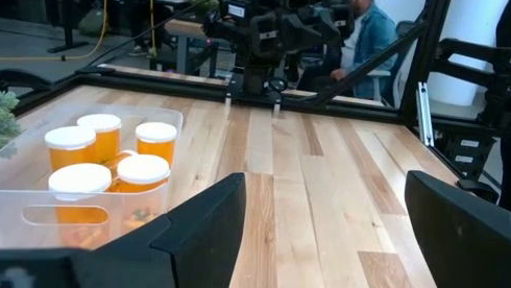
Weighing the pill bottle @ 70,140 against the round white cap @ 144,170, the one closer to the hand is the round white cap.
